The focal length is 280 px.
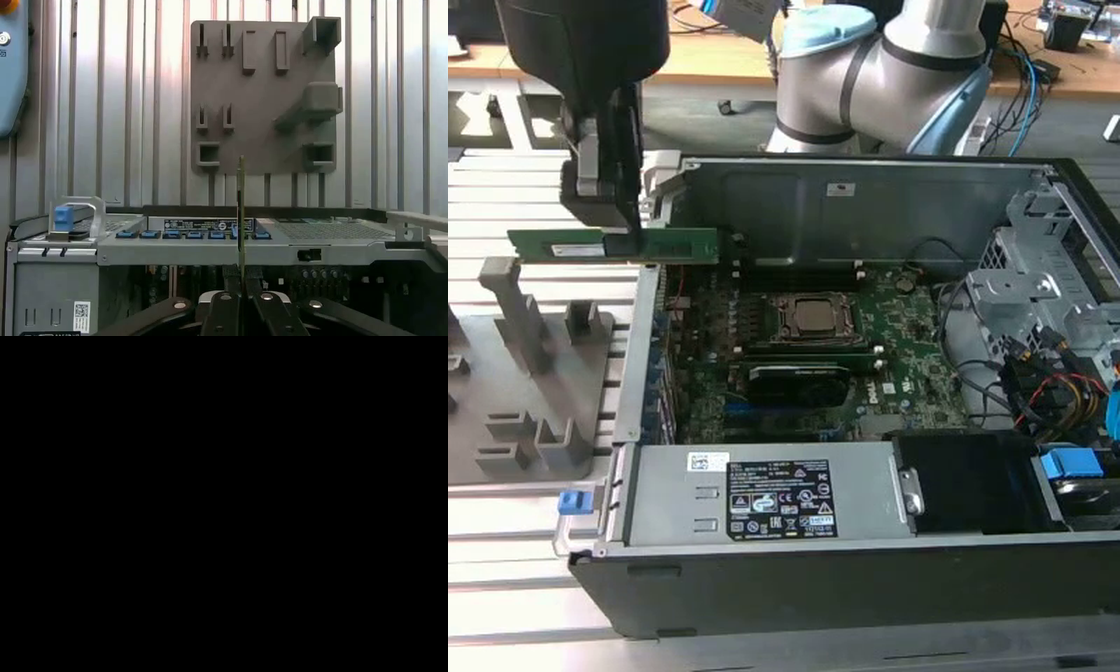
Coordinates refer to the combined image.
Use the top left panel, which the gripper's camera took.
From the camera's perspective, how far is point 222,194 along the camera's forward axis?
1.292 ft

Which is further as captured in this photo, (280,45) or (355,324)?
(280,45)

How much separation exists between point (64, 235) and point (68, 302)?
0.178 ft

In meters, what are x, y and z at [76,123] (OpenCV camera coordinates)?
(-0.205, -0.069, 0.386)

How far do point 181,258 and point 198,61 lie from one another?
0.281m

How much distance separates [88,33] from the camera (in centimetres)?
39.0

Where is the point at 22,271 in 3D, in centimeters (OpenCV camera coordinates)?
(-16.1, 8.0, 22.1)

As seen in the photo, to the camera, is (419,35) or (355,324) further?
(419,35)

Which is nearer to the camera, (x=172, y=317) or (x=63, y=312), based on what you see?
(x=172, y=317)

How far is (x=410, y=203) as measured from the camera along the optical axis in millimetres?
404

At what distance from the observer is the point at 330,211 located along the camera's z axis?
38.0cm

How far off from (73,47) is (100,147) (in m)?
0.151

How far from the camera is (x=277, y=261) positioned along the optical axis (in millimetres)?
225

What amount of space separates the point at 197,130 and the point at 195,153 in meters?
0.032

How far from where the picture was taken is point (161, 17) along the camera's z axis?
0.397 m

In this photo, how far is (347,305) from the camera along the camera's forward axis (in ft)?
1.241

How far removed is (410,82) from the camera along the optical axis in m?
0.408
